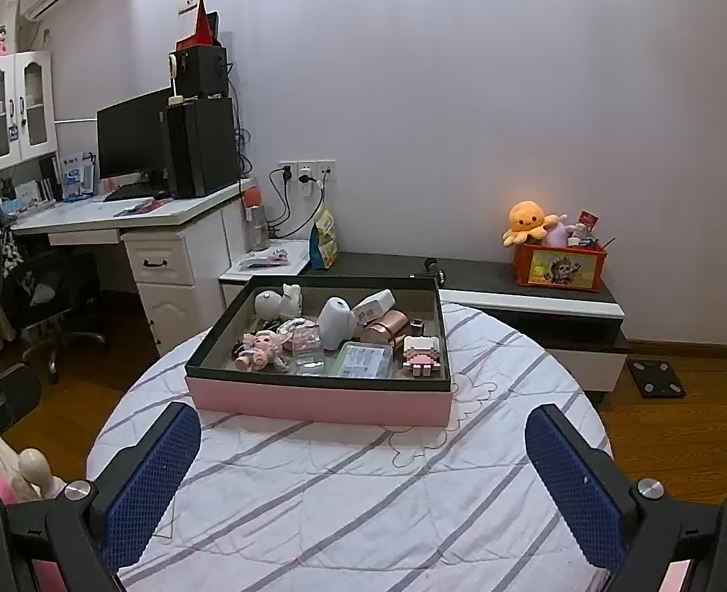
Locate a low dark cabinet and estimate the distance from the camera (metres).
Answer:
[525, 293], 1.269 metres

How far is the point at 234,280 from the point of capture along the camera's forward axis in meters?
1.377

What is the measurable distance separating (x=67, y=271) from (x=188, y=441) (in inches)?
78.37

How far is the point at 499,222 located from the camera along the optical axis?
144.5 cm

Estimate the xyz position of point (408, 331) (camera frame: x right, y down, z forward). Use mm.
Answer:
(57, 44, 489)

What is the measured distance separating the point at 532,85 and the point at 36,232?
2.192m

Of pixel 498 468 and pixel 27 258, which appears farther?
pixel 27 258

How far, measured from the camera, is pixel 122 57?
142.4cm

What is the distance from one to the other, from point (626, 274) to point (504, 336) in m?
1.297

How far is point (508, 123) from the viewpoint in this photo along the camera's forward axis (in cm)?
126.8

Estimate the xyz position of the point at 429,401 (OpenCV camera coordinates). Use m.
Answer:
(0.063, 0.101, 0.362)

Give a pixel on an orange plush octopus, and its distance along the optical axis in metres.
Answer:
[529,220], 1.256 metres

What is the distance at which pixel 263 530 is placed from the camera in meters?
0.268

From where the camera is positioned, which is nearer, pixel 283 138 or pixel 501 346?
pixel 501 346

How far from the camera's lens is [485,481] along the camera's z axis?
308mm

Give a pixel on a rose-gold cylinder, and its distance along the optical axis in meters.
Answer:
(383, 329), 0.456 meters

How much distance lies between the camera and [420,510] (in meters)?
0.286

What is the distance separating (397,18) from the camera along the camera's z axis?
117.4 cm

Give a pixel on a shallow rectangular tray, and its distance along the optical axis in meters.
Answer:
[316, 402], 0.375 meters

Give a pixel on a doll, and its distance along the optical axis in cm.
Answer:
(259,348), 44.4 cm

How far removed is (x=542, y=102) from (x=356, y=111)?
707mm

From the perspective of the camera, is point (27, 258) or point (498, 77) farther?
point (27, 258)

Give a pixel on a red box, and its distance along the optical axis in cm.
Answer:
(560, 264), 125.1 cm
